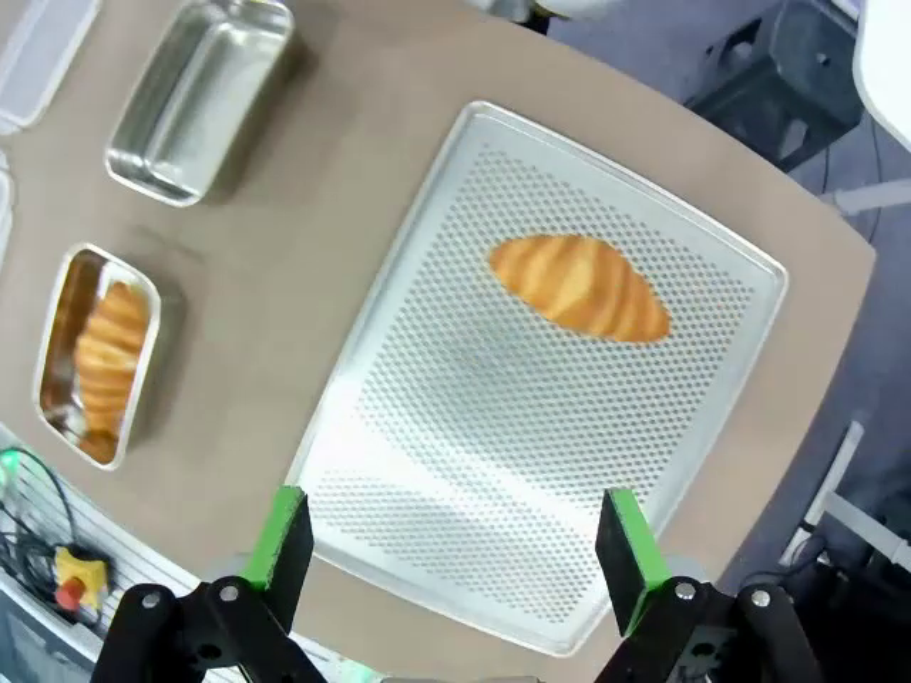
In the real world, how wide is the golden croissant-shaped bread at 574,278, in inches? 2.6 inches
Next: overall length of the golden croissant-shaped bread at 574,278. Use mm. 132 millimeters
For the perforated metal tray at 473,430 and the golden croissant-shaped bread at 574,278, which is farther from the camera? the perforated metal tray
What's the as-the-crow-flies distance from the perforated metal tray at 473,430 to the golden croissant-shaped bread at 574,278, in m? 0.149 meters
